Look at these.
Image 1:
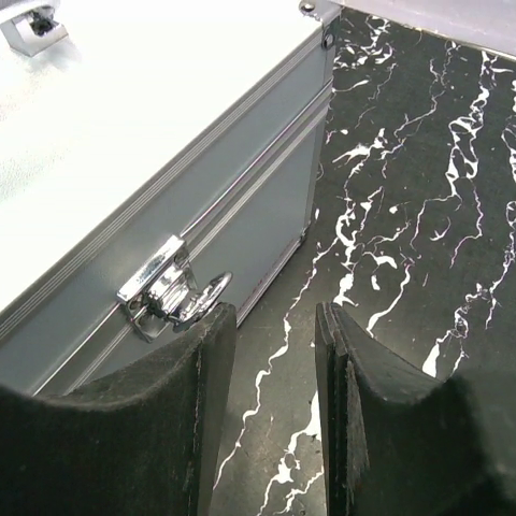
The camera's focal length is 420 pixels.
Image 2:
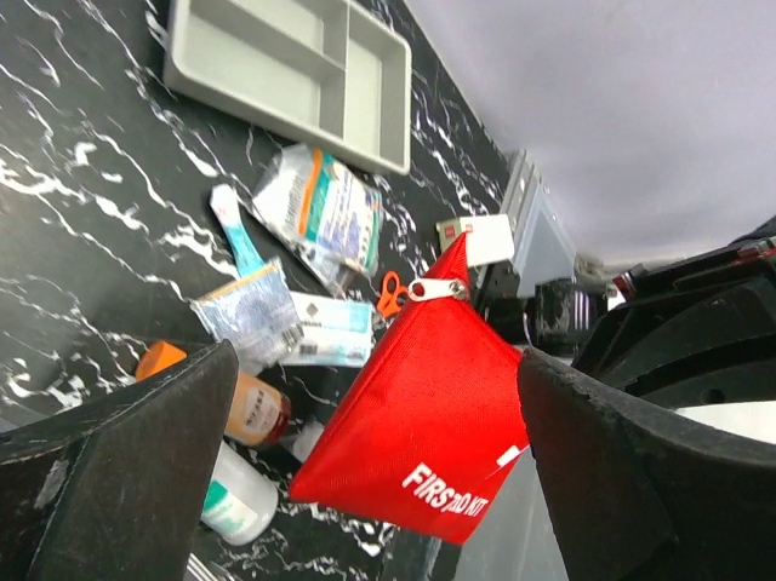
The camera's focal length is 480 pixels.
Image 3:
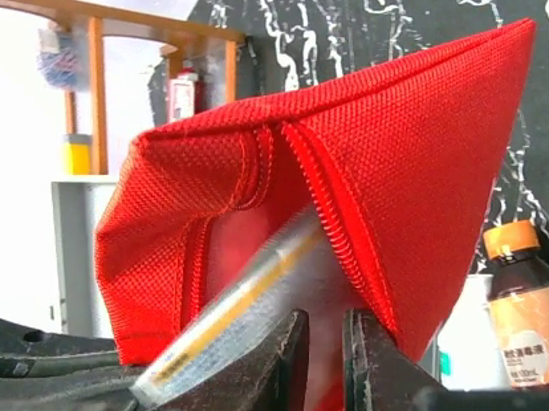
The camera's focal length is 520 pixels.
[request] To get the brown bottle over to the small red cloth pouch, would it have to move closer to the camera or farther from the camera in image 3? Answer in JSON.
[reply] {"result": "closer"}
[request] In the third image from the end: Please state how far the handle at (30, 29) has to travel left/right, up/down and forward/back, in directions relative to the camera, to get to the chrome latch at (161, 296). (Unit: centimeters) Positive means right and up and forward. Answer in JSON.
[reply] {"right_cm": 4.0, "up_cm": -8.8, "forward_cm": 1.0}
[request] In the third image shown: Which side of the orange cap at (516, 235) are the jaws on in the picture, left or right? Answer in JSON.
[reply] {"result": "left"}
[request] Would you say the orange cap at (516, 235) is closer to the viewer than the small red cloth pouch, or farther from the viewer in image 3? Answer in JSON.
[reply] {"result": "farther"}
